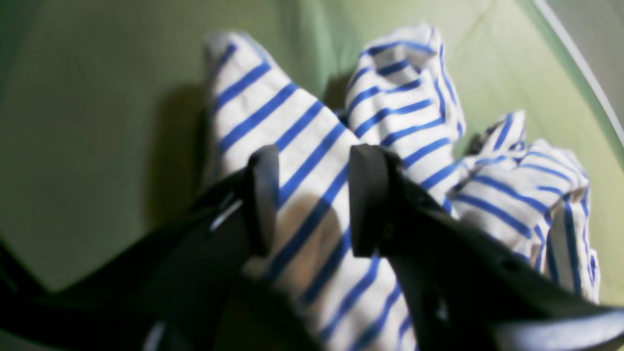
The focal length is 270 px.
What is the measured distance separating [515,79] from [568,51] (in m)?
0.24

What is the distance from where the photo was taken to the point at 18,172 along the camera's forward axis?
0.403ft

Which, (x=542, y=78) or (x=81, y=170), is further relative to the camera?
(x=542, y=78)

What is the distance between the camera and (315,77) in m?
0.21

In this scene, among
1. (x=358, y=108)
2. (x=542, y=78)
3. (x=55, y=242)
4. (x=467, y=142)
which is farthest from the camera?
(x=542, y=78)

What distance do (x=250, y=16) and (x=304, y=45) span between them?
4.7cm

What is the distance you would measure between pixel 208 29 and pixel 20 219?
15.3 centimetres

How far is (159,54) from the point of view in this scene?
16.7 cm

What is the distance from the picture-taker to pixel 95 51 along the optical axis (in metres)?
0.15

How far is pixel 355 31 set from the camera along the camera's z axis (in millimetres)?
249

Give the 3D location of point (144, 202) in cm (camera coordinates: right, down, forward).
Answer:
(-9.2, 1.3, 14.1)

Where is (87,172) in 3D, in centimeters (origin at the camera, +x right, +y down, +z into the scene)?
(-11.8, -0.3, 13.4)

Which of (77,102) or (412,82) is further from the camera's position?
(412,82)

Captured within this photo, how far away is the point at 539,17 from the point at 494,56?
0.22 m

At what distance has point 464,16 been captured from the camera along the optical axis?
0.34m

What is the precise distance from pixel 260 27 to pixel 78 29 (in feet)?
0.37

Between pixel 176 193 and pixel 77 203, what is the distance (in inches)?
1.73

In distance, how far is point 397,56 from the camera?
0.641ft

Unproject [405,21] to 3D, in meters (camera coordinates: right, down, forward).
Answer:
(0.096, -0.170, 0.286)

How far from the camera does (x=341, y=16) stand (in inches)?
9.72

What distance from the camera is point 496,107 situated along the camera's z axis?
1.017 ft

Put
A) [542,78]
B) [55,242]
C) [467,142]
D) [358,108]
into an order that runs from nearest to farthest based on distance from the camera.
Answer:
[55,242] < [358,108] < [467,142] < [542,78]
